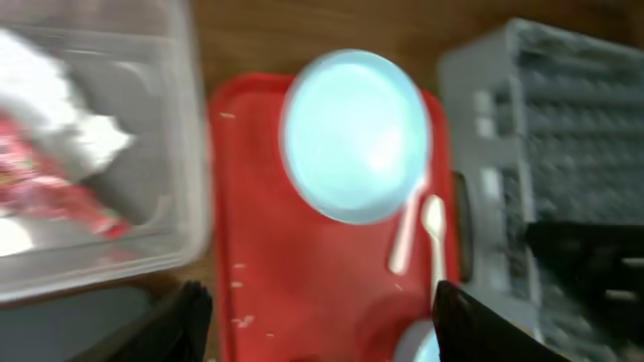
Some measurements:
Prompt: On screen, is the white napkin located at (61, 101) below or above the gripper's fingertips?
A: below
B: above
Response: B

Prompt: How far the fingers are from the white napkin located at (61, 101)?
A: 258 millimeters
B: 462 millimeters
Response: A

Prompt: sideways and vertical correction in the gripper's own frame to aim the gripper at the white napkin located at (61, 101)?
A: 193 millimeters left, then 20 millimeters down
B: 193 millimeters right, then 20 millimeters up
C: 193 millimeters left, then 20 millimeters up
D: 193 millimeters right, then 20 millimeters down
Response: C

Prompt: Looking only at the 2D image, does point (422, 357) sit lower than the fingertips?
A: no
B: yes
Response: B

